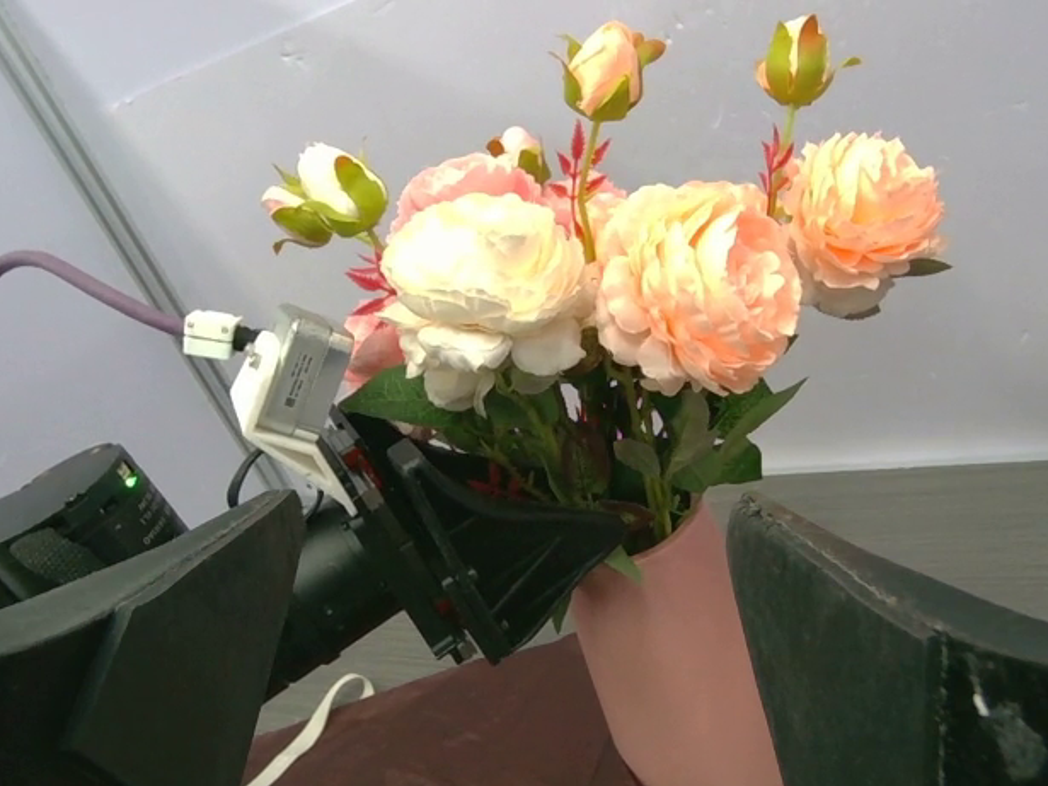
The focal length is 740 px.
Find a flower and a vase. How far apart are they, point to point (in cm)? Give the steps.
Flower: at (699, 294), depth ~ 23.1 cm
Vase: at (660, 626), depth ~ 38.0 cm
Difference across the image ~ 14.7 cm
Depth difference = 38.0 - 23.1 = 14.9 cm
Total distance = sqrt(difference across the image**2 + depth difference**2) = sqrt(14.7**2 + 14.9**2) = 20.9 cm
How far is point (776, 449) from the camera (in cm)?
81.7
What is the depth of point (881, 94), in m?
0.597
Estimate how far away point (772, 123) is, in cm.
63.9
